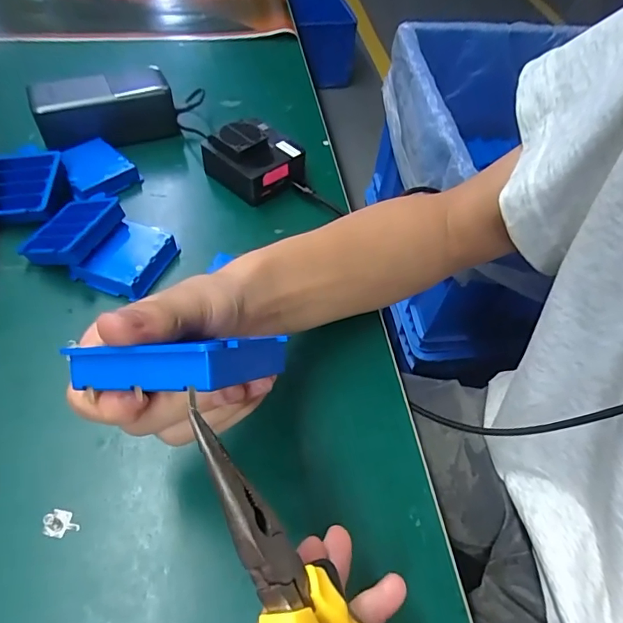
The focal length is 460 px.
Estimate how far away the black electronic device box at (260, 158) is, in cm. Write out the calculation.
Edge pixels: (203, 163), (305, 163)
True size: about 10.1 cm
Apparent size = 305 - 203 = 102 px
Distance from the camera = focal length * true size / apparent size = 460 * 10.1 / 102 = 45.5 cm
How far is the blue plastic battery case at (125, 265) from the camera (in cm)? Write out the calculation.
Edge pixels: (98, 291), (164, 230)
True size: about 7.5 cm
Apparent size = sqrt((164 - 98)^2 + (291 - 230)^2) = 90 px
Distance from the camera = focal length * true size / apparent size = 460 * 7.5 / 90 = 38.3 cm
